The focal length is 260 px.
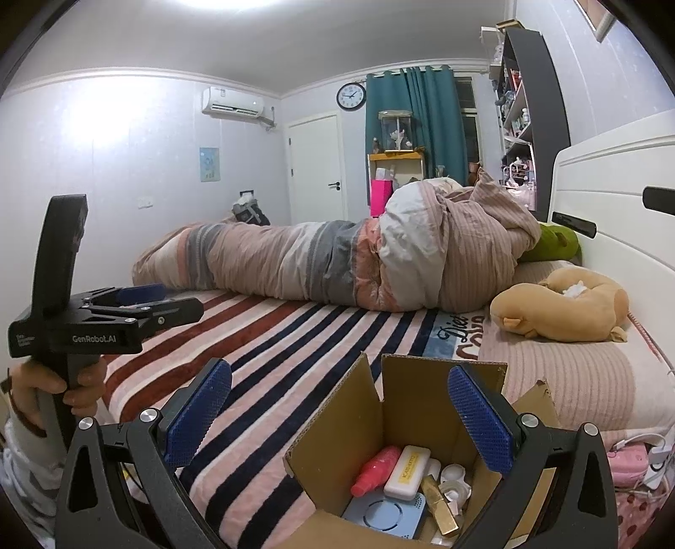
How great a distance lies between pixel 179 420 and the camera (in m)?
0.070

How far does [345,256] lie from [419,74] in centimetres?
295.1

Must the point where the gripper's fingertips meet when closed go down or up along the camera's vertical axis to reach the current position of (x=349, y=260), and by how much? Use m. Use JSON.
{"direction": "up", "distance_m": 0.115}

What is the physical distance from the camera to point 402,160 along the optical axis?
263.1 cm

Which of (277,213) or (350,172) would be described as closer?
(350,172)

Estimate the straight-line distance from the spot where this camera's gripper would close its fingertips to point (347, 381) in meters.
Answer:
0.113

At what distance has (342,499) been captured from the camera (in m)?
0.199

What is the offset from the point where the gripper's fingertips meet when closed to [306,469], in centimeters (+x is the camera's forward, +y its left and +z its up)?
(3.0, 2.4, -9.9)

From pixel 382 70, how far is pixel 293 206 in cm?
234.1

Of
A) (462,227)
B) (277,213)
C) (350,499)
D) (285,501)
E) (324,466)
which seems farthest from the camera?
(277,213)

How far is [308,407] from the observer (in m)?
0.412

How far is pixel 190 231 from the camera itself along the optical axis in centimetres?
92.1

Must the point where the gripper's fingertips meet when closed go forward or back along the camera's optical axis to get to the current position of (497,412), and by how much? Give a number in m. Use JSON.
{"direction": "back", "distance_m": 0.058}

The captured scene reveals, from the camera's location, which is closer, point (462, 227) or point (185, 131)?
point (462, 227)

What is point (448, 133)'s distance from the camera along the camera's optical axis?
2.324m

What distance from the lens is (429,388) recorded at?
0.794ft

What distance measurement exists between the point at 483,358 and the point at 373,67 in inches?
136.91

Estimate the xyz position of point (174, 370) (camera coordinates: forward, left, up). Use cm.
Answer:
(49.5, 37.7, -18.9)

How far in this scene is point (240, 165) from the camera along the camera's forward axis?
2810mm

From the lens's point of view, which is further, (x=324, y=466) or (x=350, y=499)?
(x=350, y=499)

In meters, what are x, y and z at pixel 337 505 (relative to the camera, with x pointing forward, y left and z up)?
(0.190, 0.000, -0.215)

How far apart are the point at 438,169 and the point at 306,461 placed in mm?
2961

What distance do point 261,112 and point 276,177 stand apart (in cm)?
97.9

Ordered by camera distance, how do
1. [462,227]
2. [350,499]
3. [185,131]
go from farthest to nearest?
[185,131], [462,227], [350,499]

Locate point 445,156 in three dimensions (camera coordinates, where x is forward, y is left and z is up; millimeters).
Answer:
(2437, -1198, 1457)

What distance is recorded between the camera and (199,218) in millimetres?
2453

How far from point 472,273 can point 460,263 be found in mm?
41
